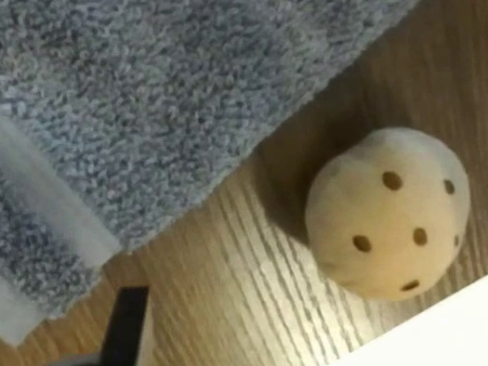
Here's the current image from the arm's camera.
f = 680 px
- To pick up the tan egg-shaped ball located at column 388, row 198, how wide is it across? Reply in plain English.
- Somewhere near 1.9 inches.
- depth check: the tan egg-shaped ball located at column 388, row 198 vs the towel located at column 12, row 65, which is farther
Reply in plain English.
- The farther one is the tan egg-shaped ball.
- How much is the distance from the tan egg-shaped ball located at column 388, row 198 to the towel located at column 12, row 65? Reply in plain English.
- They're about 4.1 inches apart.
